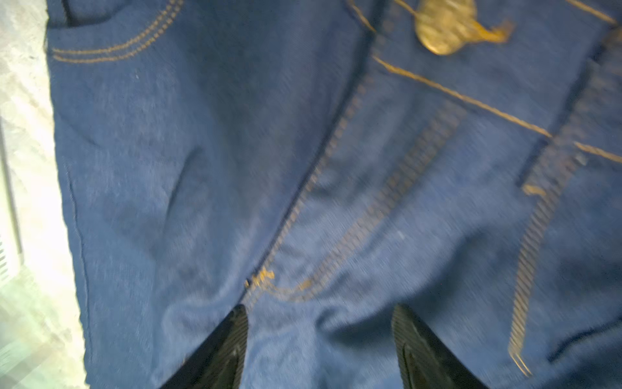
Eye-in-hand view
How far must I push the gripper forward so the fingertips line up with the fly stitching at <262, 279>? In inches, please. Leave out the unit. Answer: 2.5
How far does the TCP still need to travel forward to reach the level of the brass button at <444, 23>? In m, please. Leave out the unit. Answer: 0.049
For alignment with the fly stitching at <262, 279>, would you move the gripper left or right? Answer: left
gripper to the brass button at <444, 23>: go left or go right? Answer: right
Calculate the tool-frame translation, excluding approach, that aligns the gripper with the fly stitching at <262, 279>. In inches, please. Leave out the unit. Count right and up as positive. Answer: [-1.6, -1.8]
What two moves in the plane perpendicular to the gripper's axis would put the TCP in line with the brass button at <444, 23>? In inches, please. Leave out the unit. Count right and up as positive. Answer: [2.1, 4.2]
